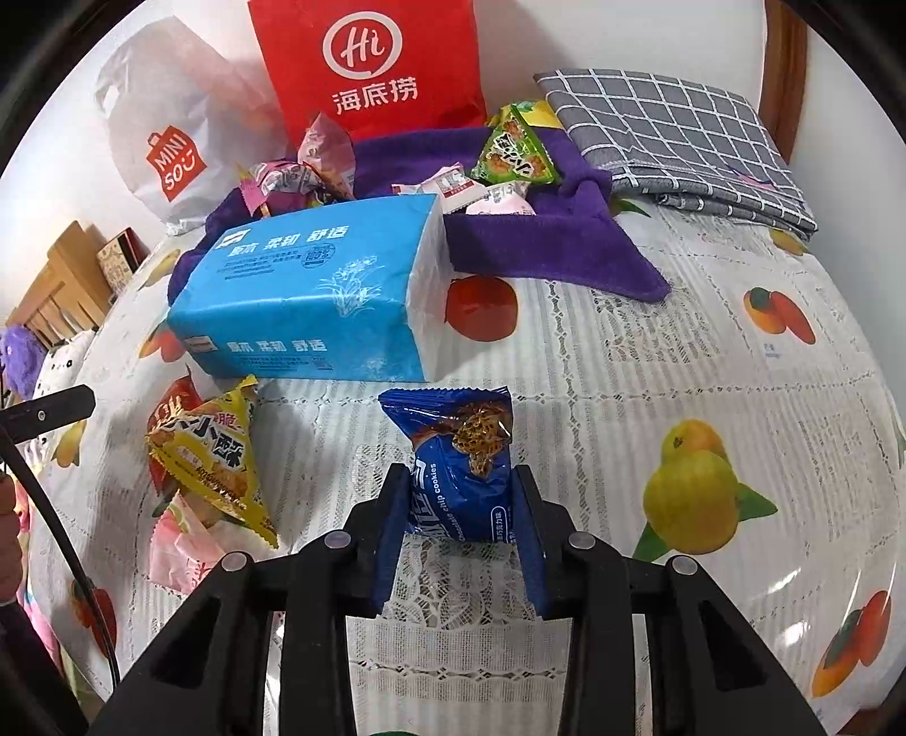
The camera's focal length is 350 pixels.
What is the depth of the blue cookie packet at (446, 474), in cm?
12.5
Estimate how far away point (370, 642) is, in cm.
10.4
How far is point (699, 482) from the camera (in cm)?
12.5
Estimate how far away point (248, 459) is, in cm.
12.6
